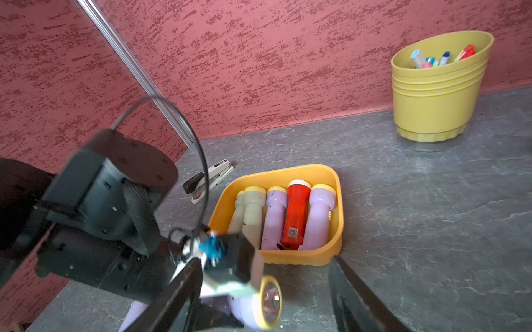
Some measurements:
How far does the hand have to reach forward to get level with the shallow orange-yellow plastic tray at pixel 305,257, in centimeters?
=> 11.0
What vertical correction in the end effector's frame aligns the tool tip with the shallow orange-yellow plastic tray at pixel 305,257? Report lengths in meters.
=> 0.132 down
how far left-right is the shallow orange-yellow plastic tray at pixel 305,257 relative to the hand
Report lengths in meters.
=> 0.056 right
